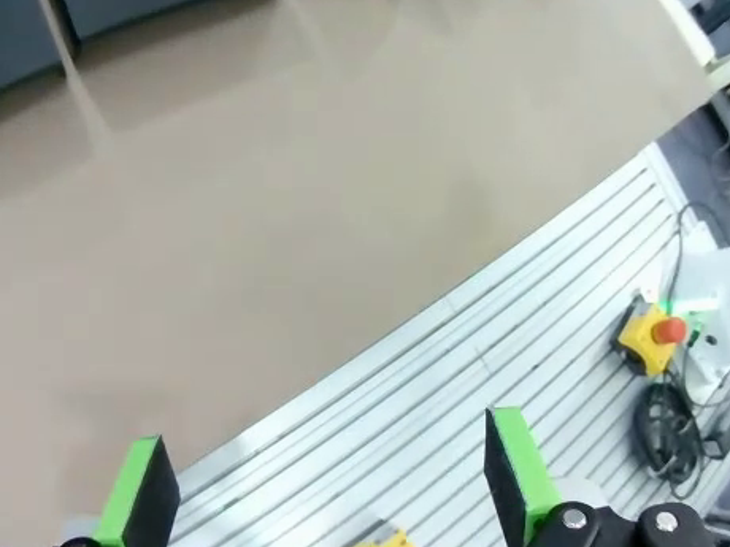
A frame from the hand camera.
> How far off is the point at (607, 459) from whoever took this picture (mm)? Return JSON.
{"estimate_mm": 751}
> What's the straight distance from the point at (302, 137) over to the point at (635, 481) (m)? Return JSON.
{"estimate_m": 0.686}
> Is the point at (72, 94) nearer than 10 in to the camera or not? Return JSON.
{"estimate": false}
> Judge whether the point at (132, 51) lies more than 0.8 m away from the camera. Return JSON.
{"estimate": false}
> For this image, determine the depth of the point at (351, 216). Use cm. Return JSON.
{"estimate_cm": 52.7}
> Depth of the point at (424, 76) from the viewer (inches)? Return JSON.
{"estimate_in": 23.2}
